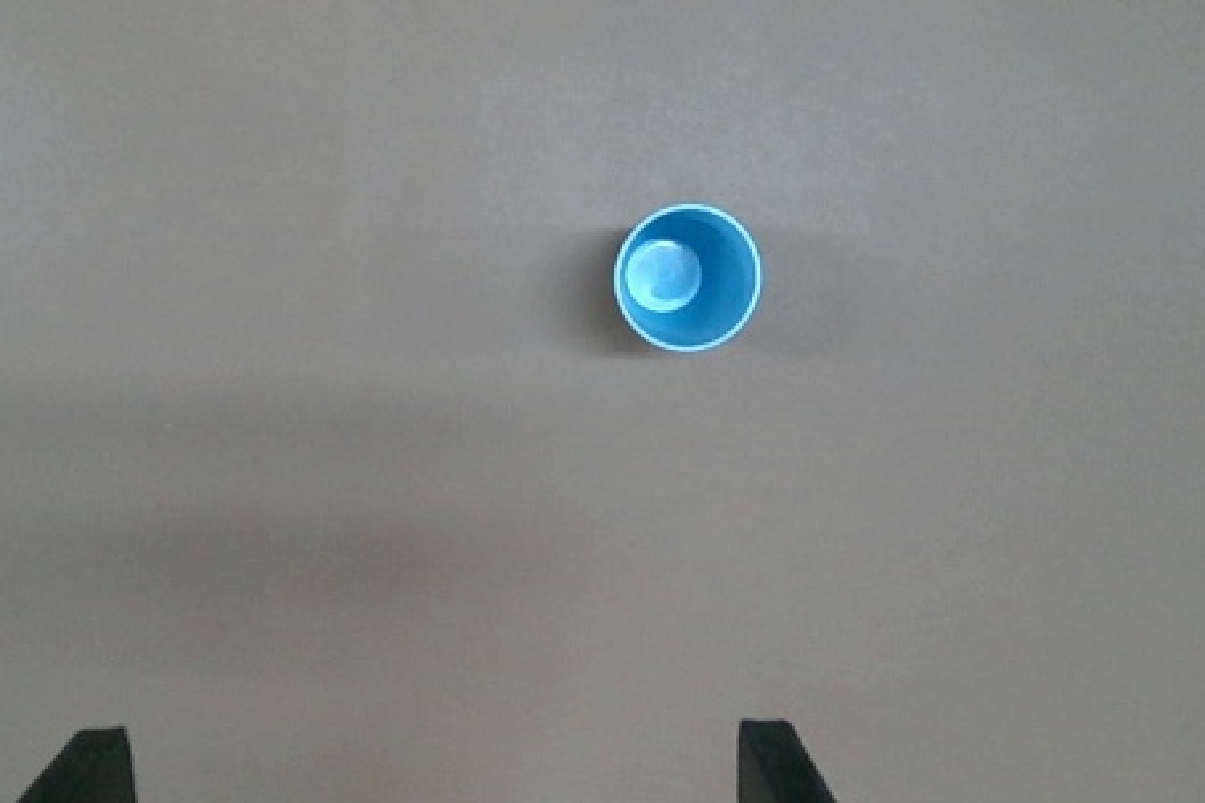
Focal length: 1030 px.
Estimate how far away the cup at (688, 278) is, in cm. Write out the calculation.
Physical span ≈ 8.5 cm
Opposite edges: (688, 205), (688, 351)
Span in the image = 351 - 205 = 146 px
Depth = focal length × physical span / span in the image = 1030 × 8.5 / 146 = 60.0 cm
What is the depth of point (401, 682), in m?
0.686
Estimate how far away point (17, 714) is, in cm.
69.6
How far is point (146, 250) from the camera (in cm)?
66.3
